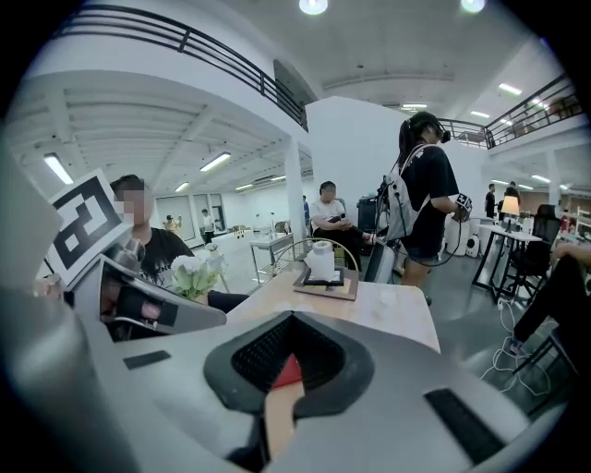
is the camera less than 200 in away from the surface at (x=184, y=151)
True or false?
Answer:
true
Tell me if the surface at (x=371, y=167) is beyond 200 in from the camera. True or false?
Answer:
false
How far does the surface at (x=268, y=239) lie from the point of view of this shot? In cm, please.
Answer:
213.9
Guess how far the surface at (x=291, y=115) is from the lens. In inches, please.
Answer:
100.1
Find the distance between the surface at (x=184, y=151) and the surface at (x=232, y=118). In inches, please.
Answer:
53.4
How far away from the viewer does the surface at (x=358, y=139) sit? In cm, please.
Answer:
244.5
